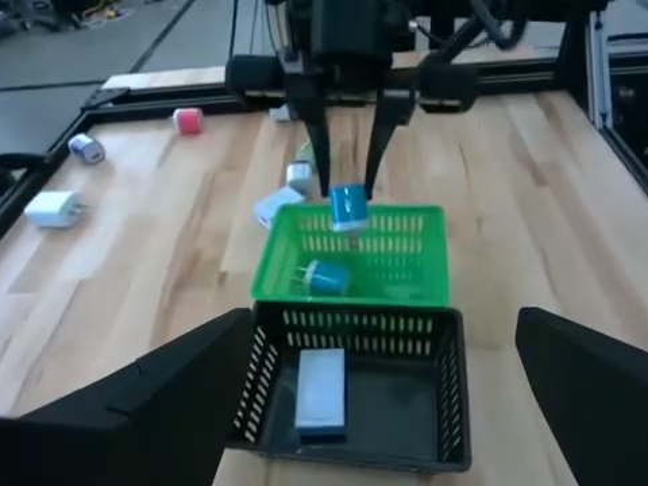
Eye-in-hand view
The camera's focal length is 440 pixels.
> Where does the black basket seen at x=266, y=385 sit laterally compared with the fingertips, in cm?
That's 7.3 cm to the left.
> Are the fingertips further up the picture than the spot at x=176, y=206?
No.
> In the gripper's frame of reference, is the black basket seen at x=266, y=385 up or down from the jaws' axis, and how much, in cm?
Move the gripper 15.7 cm down.
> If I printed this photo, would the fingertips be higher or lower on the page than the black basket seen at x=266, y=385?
The fingertips are higher in the photo.
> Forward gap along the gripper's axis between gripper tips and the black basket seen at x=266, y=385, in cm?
18.0 cm forward.
